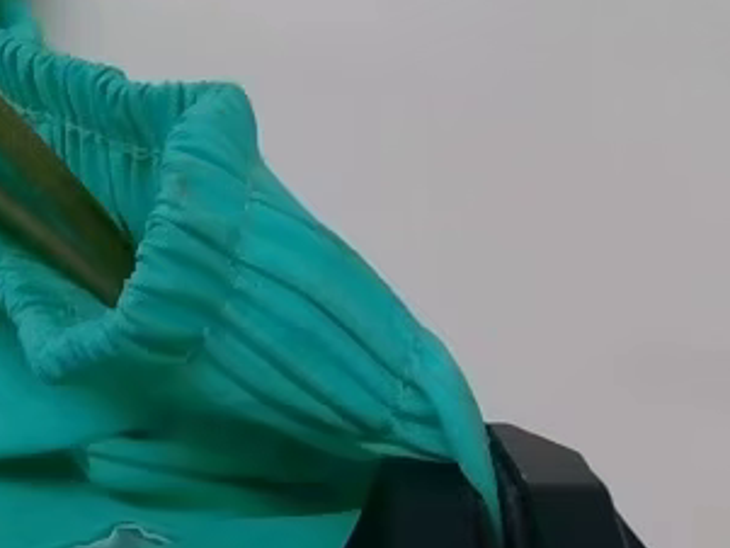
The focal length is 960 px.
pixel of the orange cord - not in the image
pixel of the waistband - (236, 292)
